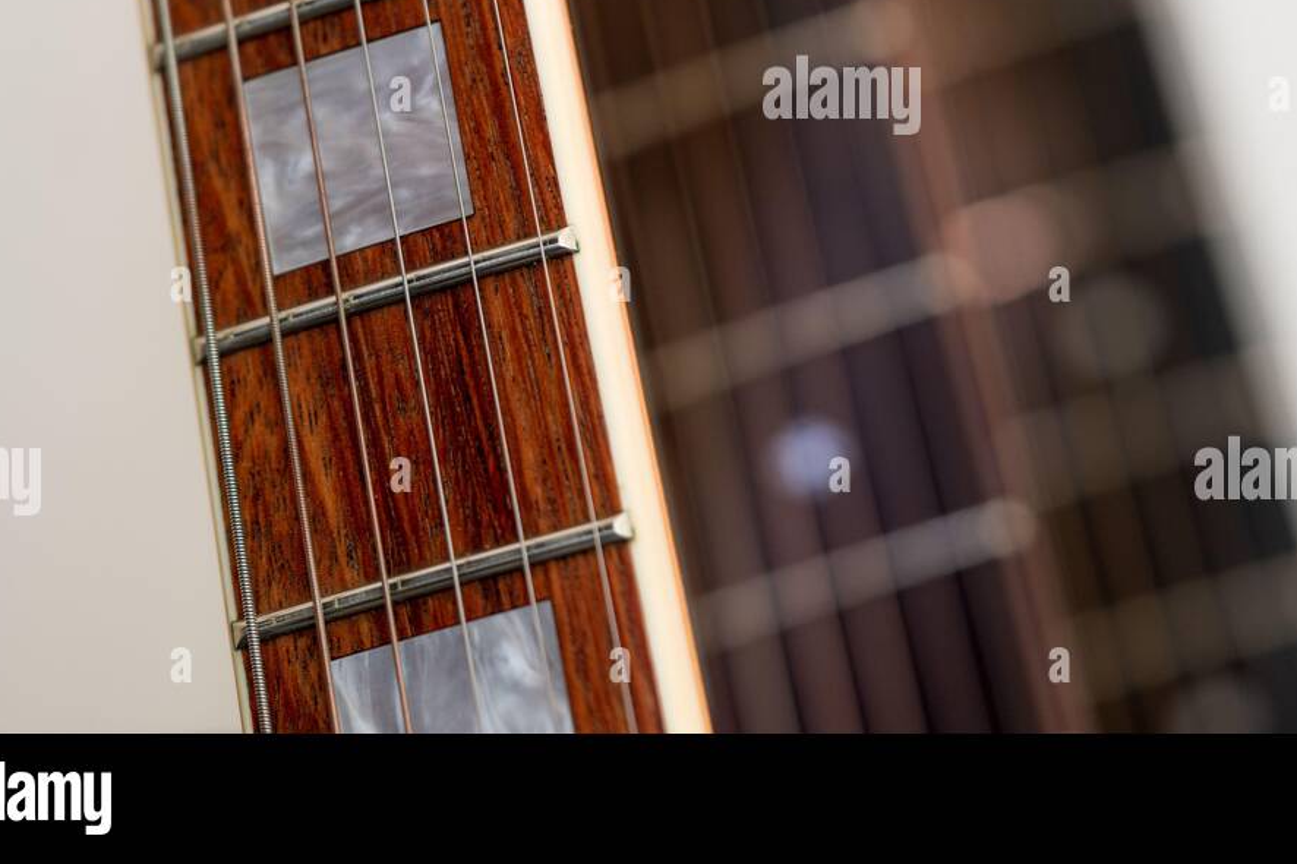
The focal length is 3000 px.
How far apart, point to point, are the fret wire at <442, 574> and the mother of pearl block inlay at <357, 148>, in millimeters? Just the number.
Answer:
54
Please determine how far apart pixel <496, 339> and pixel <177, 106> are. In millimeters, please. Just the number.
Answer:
52
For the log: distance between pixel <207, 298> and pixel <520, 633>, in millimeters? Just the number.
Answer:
59
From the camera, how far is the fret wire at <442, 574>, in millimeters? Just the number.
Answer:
358
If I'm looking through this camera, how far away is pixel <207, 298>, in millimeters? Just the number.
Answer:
373
